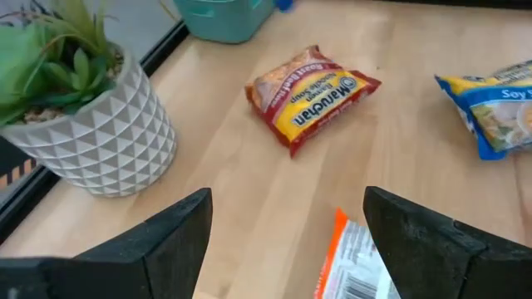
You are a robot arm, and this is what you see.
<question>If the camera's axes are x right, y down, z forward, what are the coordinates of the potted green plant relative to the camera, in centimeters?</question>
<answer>-14.4, -2.7, 21.0</answer>
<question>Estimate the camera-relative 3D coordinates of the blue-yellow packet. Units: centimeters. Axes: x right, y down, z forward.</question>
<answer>23.4, -5.5, 27.7</answer>
